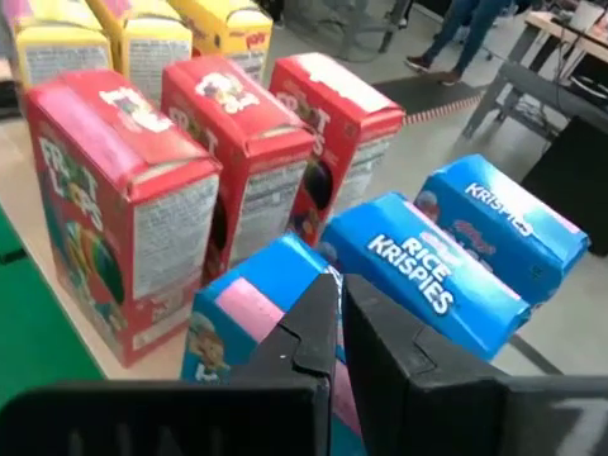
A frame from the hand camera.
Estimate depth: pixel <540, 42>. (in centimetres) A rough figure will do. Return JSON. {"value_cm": 256}
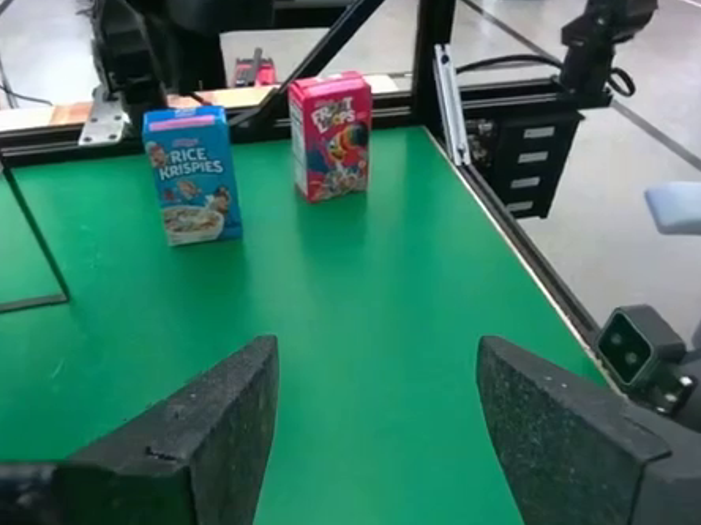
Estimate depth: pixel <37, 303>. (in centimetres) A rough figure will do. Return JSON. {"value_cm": 44}
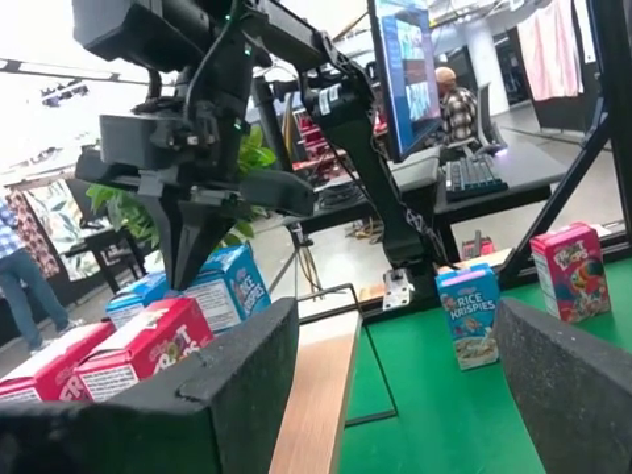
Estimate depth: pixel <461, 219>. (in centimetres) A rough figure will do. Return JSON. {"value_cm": 107}
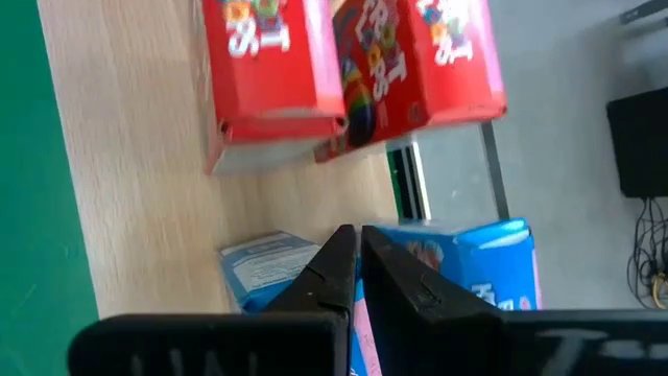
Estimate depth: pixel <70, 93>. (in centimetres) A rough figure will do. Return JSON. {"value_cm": 18}
